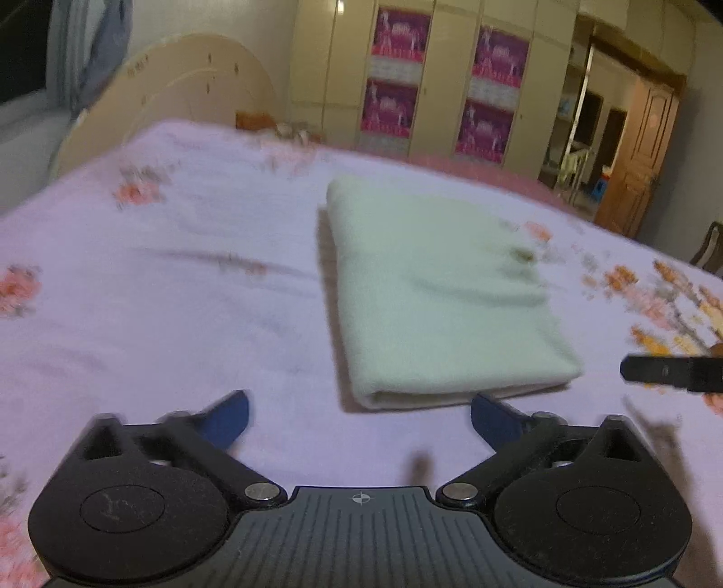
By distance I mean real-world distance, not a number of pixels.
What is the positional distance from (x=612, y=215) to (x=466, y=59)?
7.003ft

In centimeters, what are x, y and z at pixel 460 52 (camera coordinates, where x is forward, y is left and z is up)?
(185.5, -69.7, 191.8)

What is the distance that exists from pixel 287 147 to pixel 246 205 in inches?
9.50

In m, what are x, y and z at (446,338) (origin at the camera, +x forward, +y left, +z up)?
(0.208, -0.051, -0.015)

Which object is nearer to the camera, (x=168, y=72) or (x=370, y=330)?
(x=370, y=330)

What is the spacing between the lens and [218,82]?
1.27 m

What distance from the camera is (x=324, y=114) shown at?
230.9cm

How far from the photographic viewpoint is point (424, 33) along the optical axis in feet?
5.91

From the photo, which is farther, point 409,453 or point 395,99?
point 395,99

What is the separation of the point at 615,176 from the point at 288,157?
12.123ft

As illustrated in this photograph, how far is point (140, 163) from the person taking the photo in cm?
41.0

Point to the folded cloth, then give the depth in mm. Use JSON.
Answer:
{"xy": [434, 290], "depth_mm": 241}

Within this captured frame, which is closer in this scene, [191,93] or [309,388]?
[309,388]

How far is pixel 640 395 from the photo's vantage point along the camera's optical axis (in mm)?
239

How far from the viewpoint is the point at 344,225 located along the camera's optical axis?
27.5 cm

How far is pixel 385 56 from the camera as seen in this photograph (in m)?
1.97

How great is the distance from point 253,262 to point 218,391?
0.480 ft

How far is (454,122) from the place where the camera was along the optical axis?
221.4 centimetres
